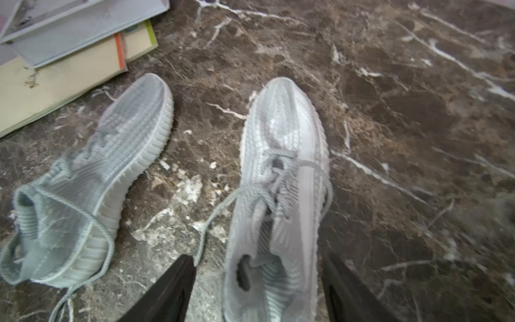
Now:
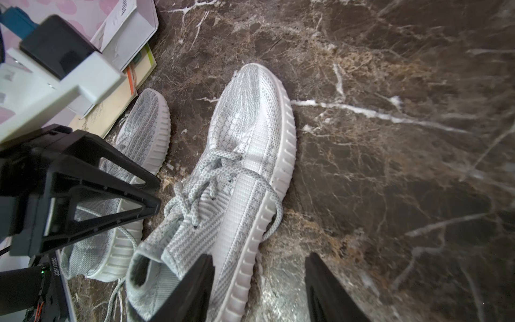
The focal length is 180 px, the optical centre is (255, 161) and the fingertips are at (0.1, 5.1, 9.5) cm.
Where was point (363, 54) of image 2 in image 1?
[367, 121]
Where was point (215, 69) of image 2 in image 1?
[232, 81]
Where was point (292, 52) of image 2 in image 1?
[311, 96]
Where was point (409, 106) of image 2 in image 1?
[394, 173]
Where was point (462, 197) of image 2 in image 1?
[418, 247]
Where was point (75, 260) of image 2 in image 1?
[32, 261]
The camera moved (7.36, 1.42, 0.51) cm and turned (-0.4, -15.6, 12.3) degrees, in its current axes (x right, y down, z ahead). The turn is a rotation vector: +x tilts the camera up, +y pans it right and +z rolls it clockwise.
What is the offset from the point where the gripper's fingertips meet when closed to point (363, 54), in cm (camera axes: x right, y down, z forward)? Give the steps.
Match in image 1: (367, 121)
Lens distortion: small
With the camera's turn undone = (367, 121) rotated by (0.4, 15.6, -12.3) degrees = (436, 75)
Parallax in x = 436 - 363 = 73 px
Pixels from centre = 436 - 255 = 181 px
Depth = (focal length * move right - pixels from centre * move ahead) / parallax = (180 * 7.36 - 181 * 0.51) / 73 = (1324.8 - 92.31) / 73 = 1232.49 / 73 = 16.9 cm
Right of the camera ~ 10.2 cm
Down from the camera ~ -9.4 cm
Offset = (right, down, depth) - fingertips = (10.2, -9.4, 16.9) - (0.1, 5.1, 9.5) = (10.1, -14.5, 7.4) cm
Would the fingertips close on that exact spot? no
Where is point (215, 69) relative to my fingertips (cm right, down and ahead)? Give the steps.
Match in image 1: (232, 81)
Lens distortion: small
With the camera's turn undone = (232, 81) rotated by (0.4, 15.6, -12.3) degrees = (264, 82)
Parallax in x = 264 - 215 = 49 px
Pixels from centre = 264 - 255 = 9 px
Depth = (focal length * move right - pixels from centre * move ahead) / parallax = (180 * 7.36 - 9 * 0.51) / 49 = (1324.8 - 4.59) / 49 = 1320.21 / 49 = 26.9 cm
Right of the camera ~ -6.0 cm
Down from the camera ~ -12.8 cm
Offset = (right, down, depth) - fingertips = (-6.0, -12.8, 26.9) - (0.1, 5.1, 9.5) = (-6.1, -17.9, 17.4) cm
Would the fingertips close on that exact spot? no
